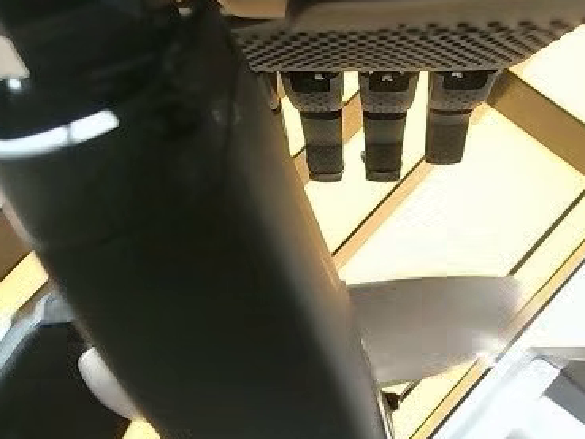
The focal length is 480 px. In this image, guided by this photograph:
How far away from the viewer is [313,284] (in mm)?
72

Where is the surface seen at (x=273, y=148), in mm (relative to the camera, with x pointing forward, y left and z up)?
(65, 2, 9)

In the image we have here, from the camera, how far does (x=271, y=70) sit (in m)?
0.091

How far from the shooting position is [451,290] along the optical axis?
0.131 meters

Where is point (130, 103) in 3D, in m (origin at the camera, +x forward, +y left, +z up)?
(0.055, 0.017, 0.012)

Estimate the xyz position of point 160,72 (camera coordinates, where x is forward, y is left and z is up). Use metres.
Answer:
(0.054, 0.014, 0.015)

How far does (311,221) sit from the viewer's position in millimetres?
74

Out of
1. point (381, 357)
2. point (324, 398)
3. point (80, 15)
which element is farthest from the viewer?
point (381, 357)

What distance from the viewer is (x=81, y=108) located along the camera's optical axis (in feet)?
0.182

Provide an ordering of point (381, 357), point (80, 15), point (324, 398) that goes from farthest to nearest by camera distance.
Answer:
point (381, 357), point (324, 398), point (80, 15)

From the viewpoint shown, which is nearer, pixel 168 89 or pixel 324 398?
pixel 168 89

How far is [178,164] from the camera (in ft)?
0.185

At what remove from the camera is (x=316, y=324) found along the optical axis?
0.235 ft

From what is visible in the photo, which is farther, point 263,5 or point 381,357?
point 381,357

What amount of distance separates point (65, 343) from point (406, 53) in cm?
16.0

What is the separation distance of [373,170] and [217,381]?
0.091 m

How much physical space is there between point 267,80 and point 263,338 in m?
0.058

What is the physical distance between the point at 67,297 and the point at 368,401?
0.173 ft

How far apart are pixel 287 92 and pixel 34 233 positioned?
0.074m

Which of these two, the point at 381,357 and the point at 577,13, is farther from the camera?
the point at 381,357

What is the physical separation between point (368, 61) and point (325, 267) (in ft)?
0.116

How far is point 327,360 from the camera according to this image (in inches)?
2.92

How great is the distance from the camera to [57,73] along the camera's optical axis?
0.055 metres
